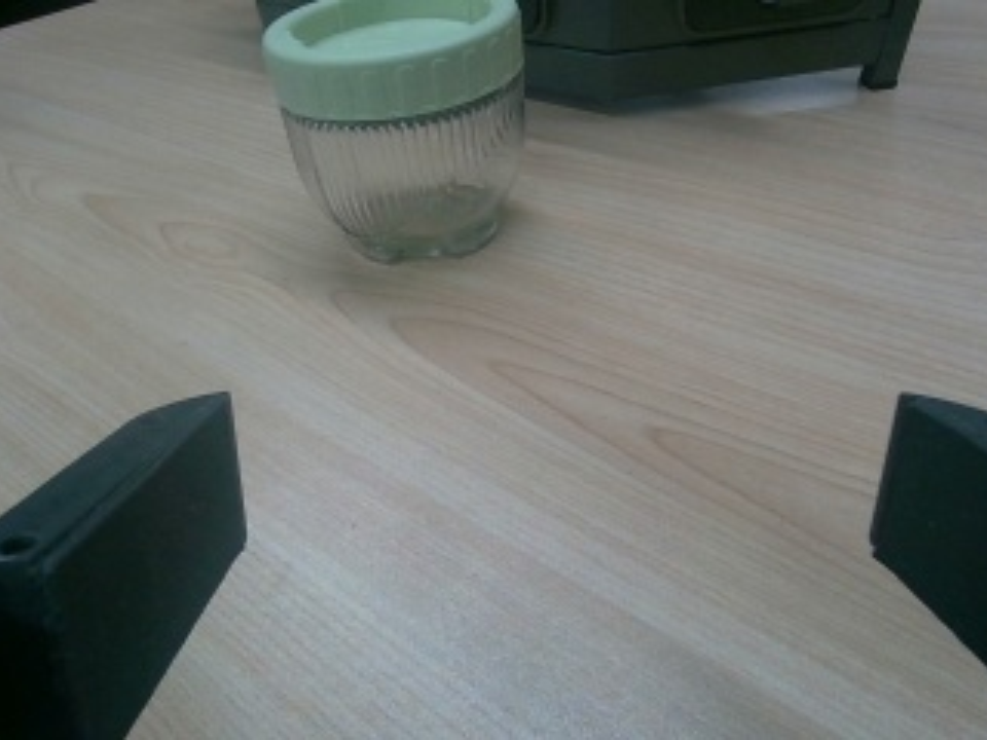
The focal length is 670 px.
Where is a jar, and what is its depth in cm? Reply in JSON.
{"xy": [402, 124], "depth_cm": 18.8}
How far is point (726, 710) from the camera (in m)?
0.120
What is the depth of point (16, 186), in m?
0.311
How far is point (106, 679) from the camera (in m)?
0.063
